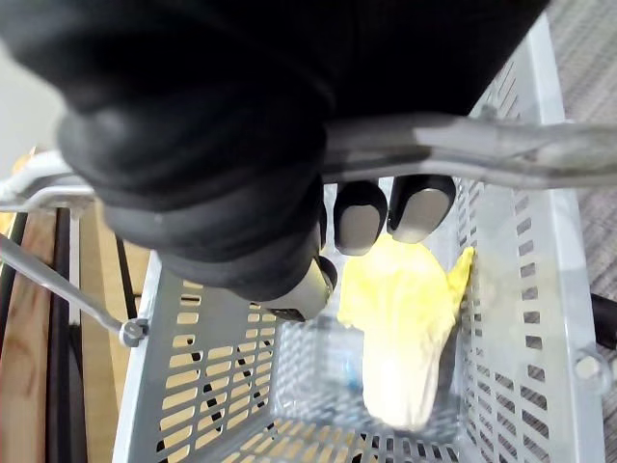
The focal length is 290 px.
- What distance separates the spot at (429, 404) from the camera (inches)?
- 10.2 in
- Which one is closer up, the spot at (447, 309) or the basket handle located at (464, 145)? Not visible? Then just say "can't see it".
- The basket handle located at (464, 145)
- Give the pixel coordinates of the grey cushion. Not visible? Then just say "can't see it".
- can't see it
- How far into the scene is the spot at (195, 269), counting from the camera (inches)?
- 2.9 in
